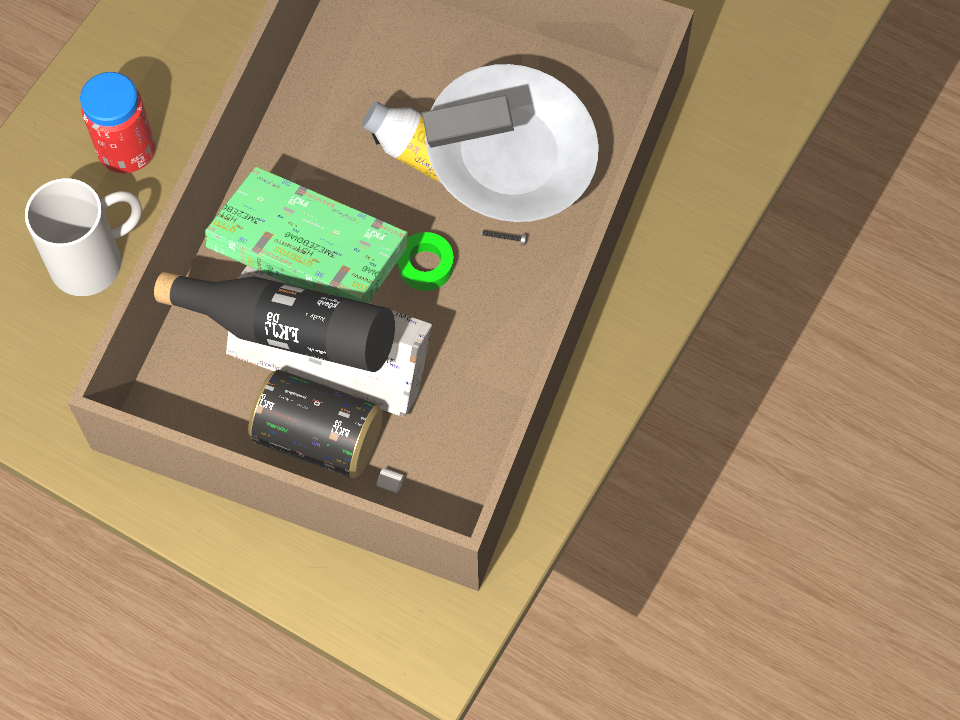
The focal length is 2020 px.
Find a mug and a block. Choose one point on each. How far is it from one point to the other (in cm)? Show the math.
Mug: pixel (68, 222), depth ≈ 201.5 cm
Block: pixel (467, 121), depth ≈ 194.8 cm
Offset across the image ≈ 40.9 cm
Depth offset = 201.5 − 194.8 = 6.7 cm
Total distance = √(offset across the image² + depth offset²) = √(40.9² + 6.7²) = 41.4 cm
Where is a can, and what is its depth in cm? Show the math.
Location: (315, 423)
Opposite edges: (255, 402), (375, 444)
Size in the image = √((375 − 255)² + (444 − 402)²) = 127 px
Physical size ≈ 12.0 cm
Depth = focal length × physical size ÷ size in the image = 2020 × 12.0 ÷ 127 = 190.9 cm
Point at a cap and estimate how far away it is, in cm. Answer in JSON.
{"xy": [390, 480], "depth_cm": 191.4}
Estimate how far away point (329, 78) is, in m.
2.11
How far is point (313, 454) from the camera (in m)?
1.89
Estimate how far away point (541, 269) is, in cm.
202.1
